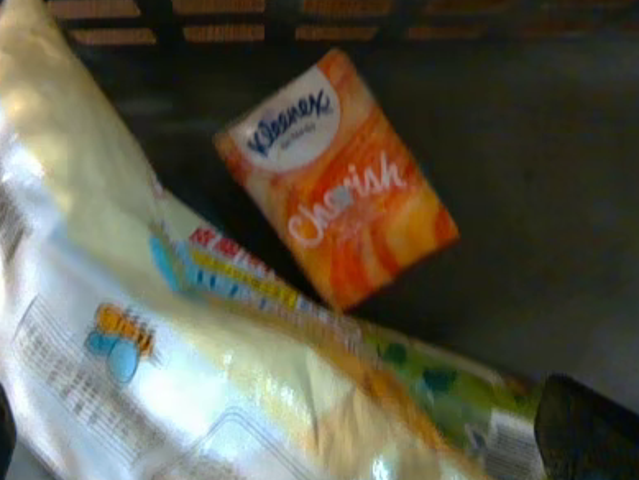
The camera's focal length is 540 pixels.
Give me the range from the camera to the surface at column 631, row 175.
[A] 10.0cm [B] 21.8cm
[B] 21.8cm
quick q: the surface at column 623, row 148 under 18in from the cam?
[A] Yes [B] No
[A] Yes
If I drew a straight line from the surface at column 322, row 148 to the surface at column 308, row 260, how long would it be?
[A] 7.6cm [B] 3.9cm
[B] 3.9cm
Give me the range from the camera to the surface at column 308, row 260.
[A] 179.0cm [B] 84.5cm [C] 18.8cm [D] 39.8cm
[C] 18.8cm
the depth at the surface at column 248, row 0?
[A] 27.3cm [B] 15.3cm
[B] 15.3cm
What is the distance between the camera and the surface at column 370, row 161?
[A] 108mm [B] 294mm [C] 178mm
[C] 178mm
